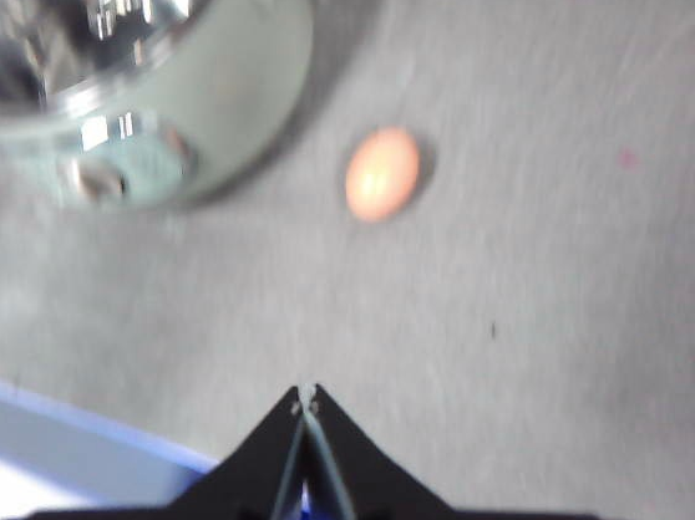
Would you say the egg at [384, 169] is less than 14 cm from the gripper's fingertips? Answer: no
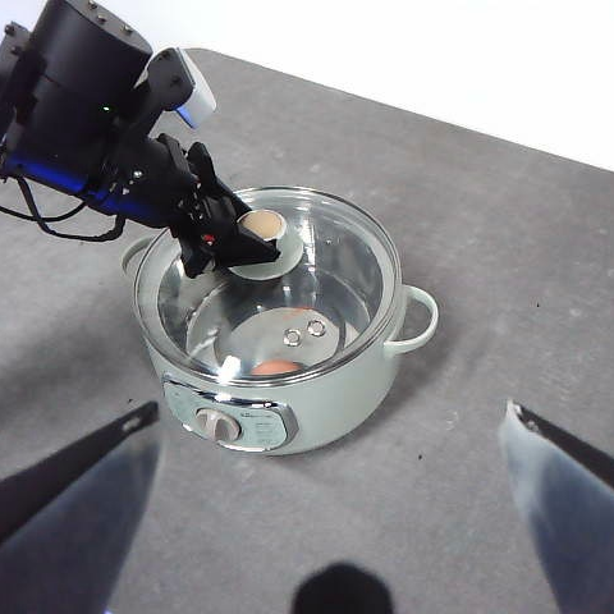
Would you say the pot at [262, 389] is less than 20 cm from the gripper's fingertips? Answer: no
